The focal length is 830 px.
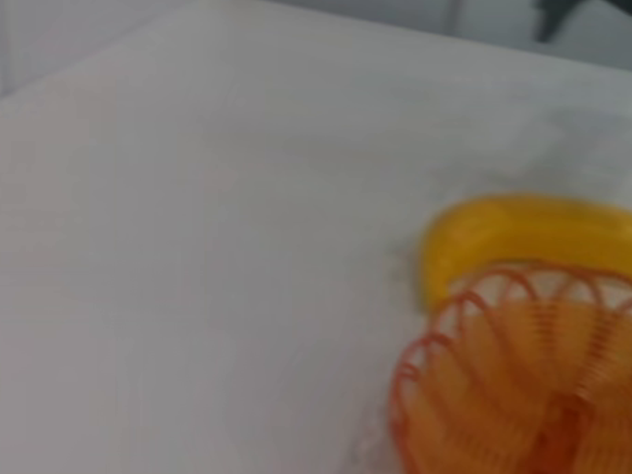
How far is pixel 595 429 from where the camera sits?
33.2 centimetres

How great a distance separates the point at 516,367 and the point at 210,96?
0.36 m

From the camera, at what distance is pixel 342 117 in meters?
0.62

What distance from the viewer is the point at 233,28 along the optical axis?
77.4 centimetres

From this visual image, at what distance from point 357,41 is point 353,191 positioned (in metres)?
0.29

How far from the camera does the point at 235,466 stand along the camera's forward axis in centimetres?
32.5

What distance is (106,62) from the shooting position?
26.56 inches

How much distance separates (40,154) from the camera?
53.5 centimetres

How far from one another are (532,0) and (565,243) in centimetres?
40.8

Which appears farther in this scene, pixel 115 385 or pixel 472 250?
pixel 472 250

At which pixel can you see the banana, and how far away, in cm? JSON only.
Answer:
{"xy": [572, 236], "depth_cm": 44.5}

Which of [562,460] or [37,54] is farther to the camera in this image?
[37,54]

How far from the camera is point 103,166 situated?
52.6 cm

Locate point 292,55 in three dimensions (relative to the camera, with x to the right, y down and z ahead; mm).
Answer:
(-20, -158, 725)

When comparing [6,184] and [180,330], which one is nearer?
[180,330]

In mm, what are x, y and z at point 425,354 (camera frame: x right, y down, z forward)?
(43, 46, 325)

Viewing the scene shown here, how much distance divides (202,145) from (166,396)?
244 mm

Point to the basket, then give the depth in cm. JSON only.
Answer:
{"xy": [411, 393], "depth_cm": 31.4}

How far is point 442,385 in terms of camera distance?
32.6 cm
